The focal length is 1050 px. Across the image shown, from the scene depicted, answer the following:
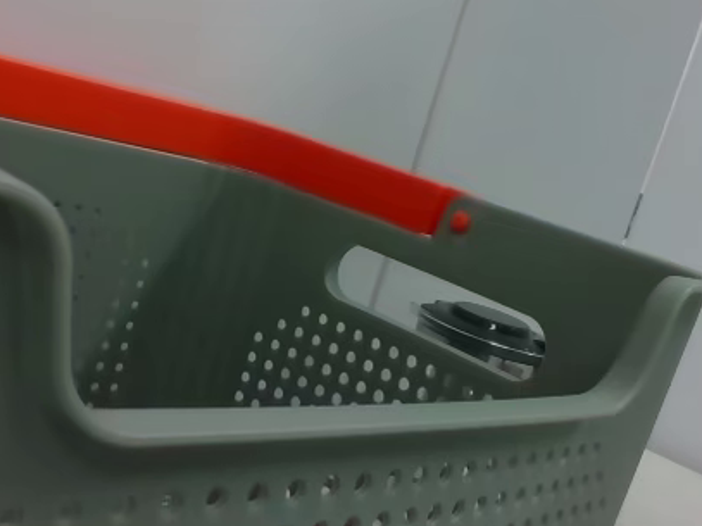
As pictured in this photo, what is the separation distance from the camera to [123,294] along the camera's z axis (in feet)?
1.559

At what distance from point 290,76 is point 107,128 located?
0.436ft

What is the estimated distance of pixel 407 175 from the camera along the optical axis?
0.455 meters

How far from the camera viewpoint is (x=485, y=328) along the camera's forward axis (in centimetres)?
59.8

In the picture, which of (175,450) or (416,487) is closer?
(175,450)

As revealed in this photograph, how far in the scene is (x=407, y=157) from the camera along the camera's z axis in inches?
25.56

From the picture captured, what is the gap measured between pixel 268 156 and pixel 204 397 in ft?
0.387

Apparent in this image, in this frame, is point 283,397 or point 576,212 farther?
point 576,212

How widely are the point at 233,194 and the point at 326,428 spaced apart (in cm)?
30.7

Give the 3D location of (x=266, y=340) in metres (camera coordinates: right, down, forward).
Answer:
(-0.039, 0.036, 0.487)

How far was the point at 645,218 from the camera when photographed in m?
0.973

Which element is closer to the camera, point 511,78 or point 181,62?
point 181,62

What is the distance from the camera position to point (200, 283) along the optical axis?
0.491m

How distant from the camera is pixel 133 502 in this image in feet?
0.576

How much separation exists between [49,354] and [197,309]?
1.137 ft

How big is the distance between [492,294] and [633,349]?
12.8 cm

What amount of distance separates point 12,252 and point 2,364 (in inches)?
0.69

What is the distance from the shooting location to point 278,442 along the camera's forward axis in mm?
192

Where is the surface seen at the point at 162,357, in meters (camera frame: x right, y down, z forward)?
(-0.089, 0.045, 0.491)

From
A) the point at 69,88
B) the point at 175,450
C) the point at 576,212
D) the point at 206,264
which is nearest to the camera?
the point at 175,450

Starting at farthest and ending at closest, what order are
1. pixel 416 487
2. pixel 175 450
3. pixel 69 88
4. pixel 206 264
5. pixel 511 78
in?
pixel 511 78 → pixel 206 264 → pixel 69 88 → pixel 416 487 → pixel 175 450

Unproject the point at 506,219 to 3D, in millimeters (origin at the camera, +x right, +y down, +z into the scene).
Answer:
(62, -17, 424)

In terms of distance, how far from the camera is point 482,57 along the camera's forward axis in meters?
0.676
